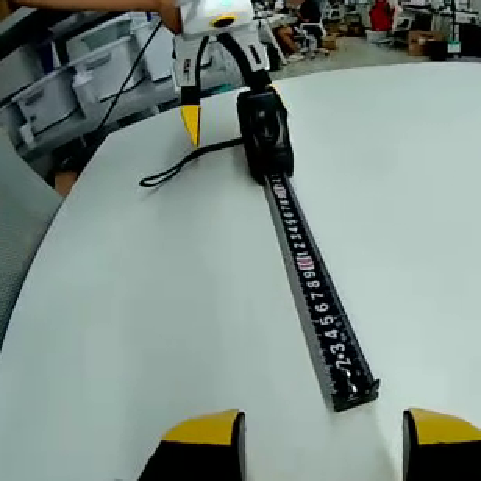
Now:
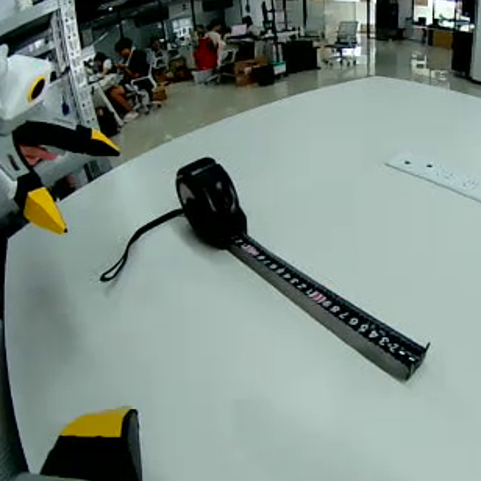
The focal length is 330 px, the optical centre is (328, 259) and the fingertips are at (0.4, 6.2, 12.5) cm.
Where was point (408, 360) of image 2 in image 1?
[348, 388]
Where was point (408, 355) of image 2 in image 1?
[352, 380]
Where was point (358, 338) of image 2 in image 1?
[313, 329]
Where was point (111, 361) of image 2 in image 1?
[107, 259]
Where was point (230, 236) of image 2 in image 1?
[269, 173]
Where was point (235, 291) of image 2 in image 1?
[241, 229]
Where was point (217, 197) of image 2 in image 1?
[258, 126]
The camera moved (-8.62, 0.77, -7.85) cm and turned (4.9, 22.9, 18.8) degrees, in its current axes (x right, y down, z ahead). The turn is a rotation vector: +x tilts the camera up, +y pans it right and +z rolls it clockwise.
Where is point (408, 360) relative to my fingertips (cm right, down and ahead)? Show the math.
In image 1: (348, 388)
Lens distortion: small
With the camera's turn undone = (348, 388) rotated by (-4.9, -22.9, -18.8) degrees = (262, 434)
Disparity in x = 262 - 408 = -146 px
Pixels from centre = 262 - 328 = -66 px
Depth = (focal length * move right - pixels from centre * move ahead) / disparity = (330 * (-8.62) - (-66) * (-7.85)) / (-146) = (-2844.6 - 518.1) / (-146) = -3362.7 / (-146) = 23.0 cm
Right of the camera ~ 5.9 cm
Down from the camera ~ 7.4 cm
From the fingertips = (right, down, depth) - fingertips = (5.9, 7.4, 23.0) - (0.4, 6.2, 12.5) = (5.5, 1.2, 10.5) cm
Would the fingertips close on that exact spot? no
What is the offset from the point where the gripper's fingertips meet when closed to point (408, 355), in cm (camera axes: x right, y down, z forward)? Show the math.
In image 1: (352, 380)
Lens distortion: small
With the camera's turn undone = (352, 380) rotated by (-4.9, -22.9, -18.8) degrees = (264, 424)
Disparity in x = 264 - 408 = -144 px
Pixels from centre = 264 - 328 = -64 px
Depth = (focal length * move right - pixels from centre * move ahead) / disparity = (330 * (-8.62) - (-64) * (-7.85)) / (-144) = (-2844.6 - 502.4) / (-144) = -3347 / (-144) = 23.2 cm
Right of the camera ~ 5.9 cm
Down from the camera ~ 7.1 cm
From the fingertips = (right, down, depth) - fingertips = (5.9, 7.1, 23.2) - (0.4, 6.2, 12.5) = (5.5, 0.9, 10.7) cm
Would the fingertips close on that exact spot? no
